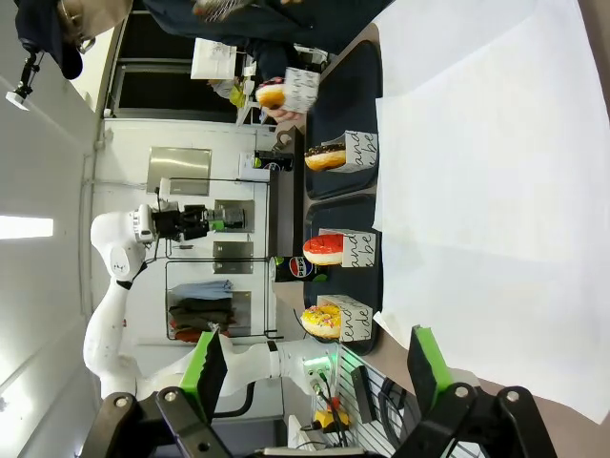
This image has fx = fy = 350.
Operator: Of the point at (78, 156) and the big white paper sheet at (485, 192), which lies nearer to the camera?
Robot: The big white paper sheet at (485, 192)
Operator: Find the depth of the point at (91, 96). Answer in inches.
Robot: 112.4 in
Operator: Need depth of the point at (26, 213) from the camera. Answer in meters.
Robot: 2.065 m
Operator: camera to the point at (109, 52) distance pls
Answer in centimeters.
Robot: 286.8 cm
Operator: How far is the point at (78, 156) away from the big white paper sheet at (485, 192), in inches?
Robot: 142.3 in
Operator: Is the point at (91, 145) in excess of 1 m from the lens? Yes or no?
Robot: Yes
